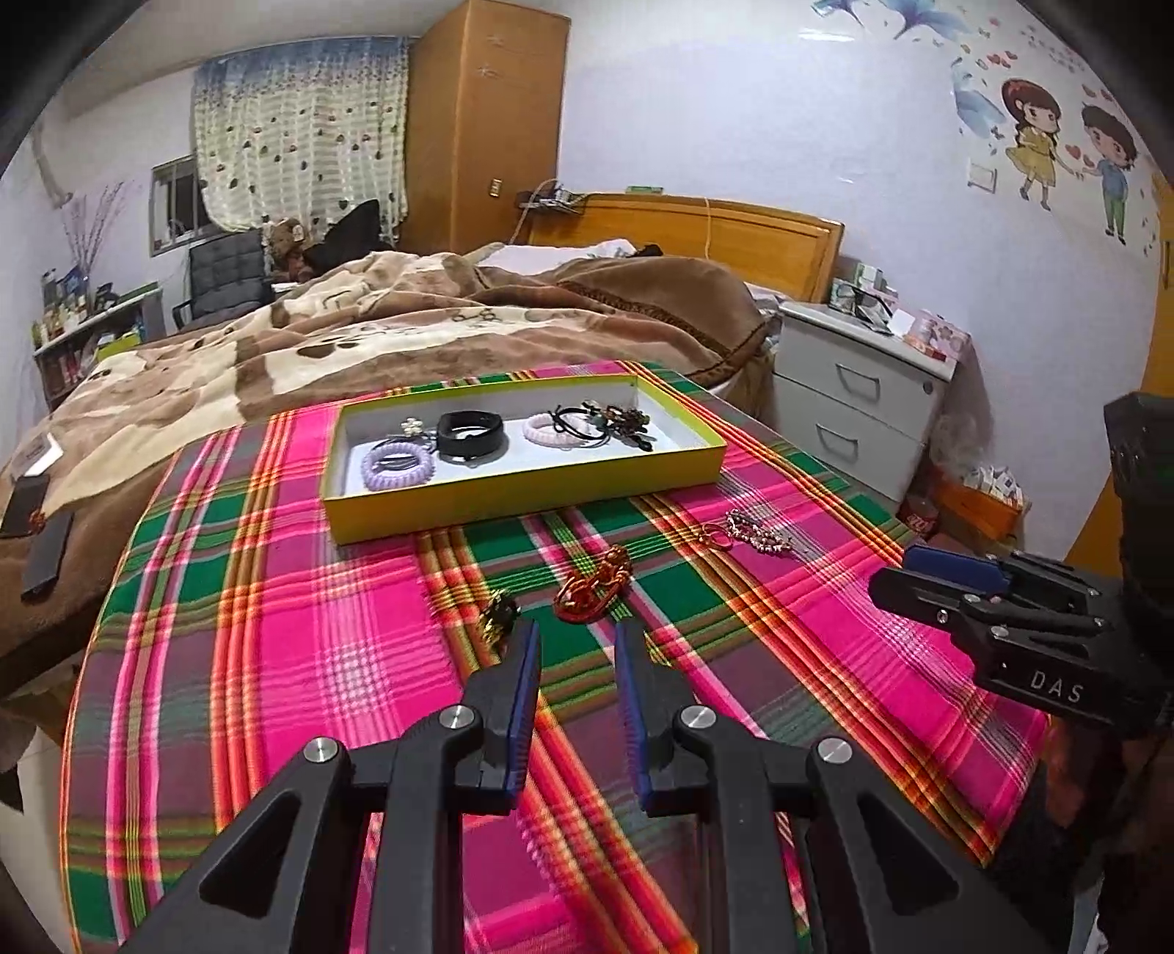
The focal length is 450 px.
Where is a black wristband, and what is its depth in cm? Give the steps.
Position in the image: (478, 445)
Edge pixels: (436, 434), (504, 434)
Size in the image = 504 − 436 = 68 px
Physical size ≈ 5.3 cm
Distance = focal length × physical size ÷ size in the image = 450 × 5.3 ÷ 68 = 35.1 cm
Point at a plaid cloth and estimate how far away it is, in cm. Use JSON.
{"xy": [246, 637], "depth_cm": 18.3}
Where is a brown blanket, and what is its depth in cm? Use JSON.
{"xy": [389, 319], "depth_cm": 95.4}
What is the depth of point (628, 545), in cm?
27.2
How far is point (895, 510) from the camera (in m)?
0.810
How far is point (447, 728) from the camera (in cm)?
7.3
